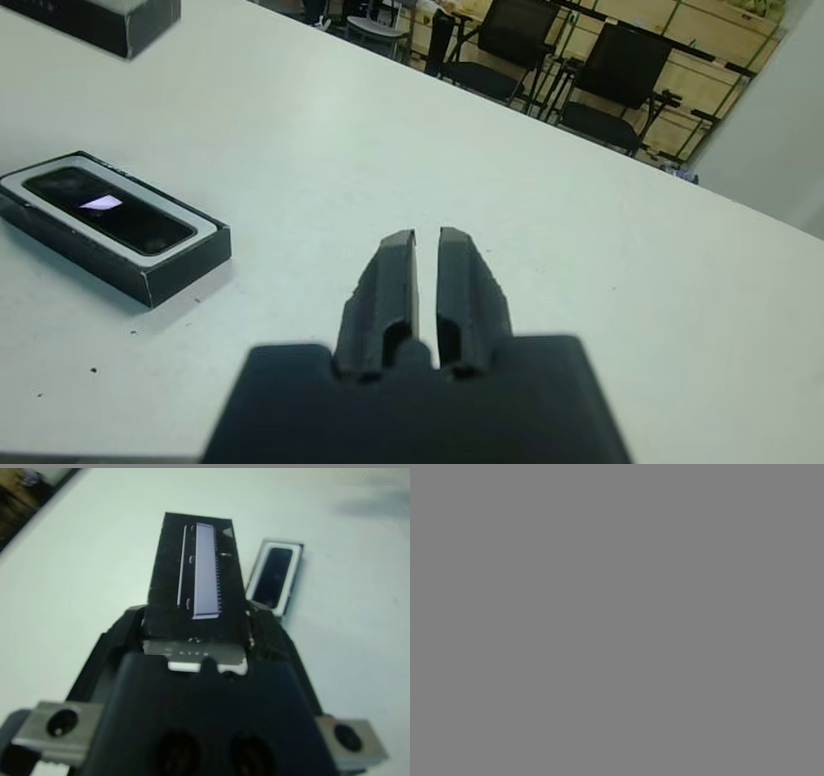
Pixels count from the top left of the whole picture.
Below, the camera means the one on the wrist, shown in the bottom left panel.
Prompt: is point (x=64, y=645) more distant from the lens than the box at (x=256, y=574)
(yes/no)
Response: yes

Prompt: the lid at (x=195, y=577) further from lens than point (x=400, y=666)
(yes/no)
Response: no

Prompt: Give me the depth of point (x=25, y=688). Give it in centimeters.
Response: 27.6 cm

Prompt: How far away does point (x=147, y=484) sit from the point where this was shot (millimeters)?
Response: 437 mm

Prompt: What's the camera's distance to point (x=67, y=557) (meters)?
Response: 0.390 m

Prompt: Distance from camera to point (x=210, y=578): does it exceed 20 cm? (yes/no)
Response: no

